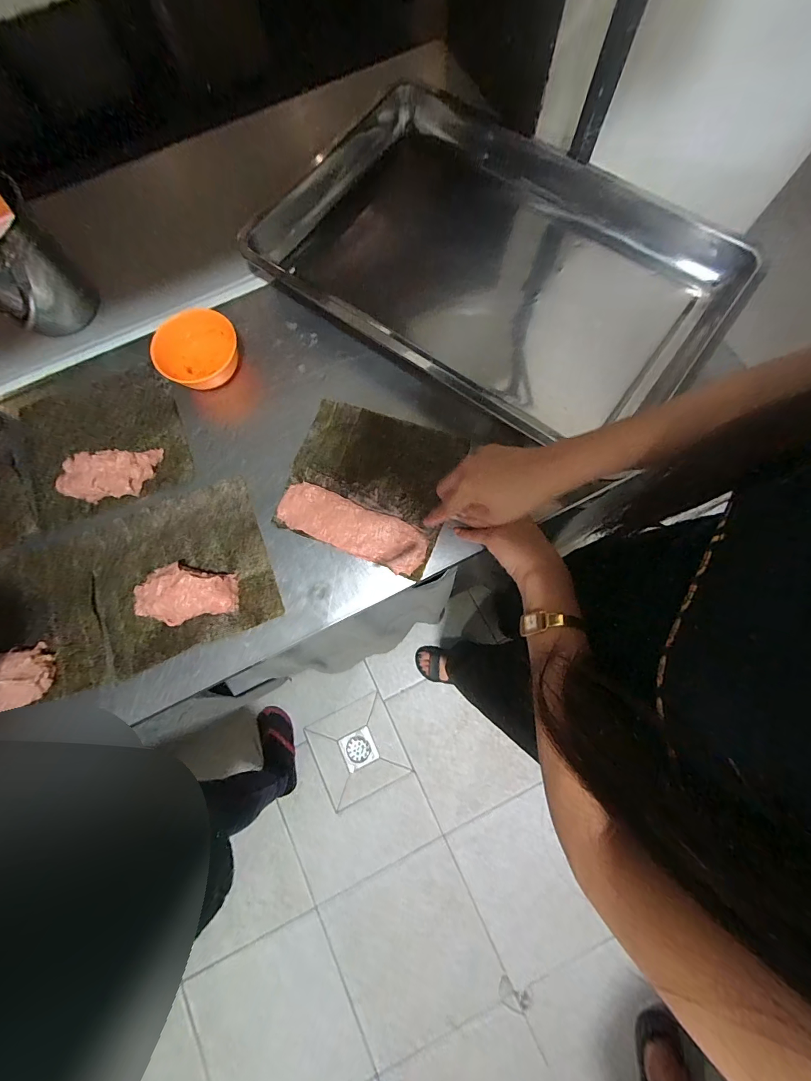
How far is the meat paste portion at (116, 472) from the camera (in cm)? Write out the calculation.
Edges: (56, 479), (157, 471)
True span ≈ 12.4 cm
Span in pixels = √((157 − 56)² + (479 − 471)²) = 101 px
Focal length ≈ 390 px
Distance = focal length × true span / span in pixels = 390 × 12.4 / 101 = 47.9 cm
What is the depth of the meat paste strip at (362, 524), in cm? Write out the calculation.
Edges: (281, 498), (426, 558)
True span ≈ 19.0 cm
Span in pixels = √((426 − 281)² + (558 − 498)²) = 157 px
Distance = focal length × true span / span in pixels = 390 × 19.0 / 157 = 47.2 cm
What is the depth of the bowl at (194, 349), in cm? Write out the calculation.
Edges: (149, 349), (239, 349)
True span ≈ 11.5 cm
Span in pixels = 239 − 149 = 90 px
Distance = focal length × true span / span in pixels = 390 × 11.5 / 90 = 49.8 cm
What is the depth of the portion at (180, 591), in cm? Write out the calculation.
Edges: (133, 594), (239, 594)
True span ≈ 12.1 cm
Span in pixels = 239 − 133 = 106 px
Distance = focal length × true span / span in pixels = 390 × 12.1 / 106 = 44.5 cm
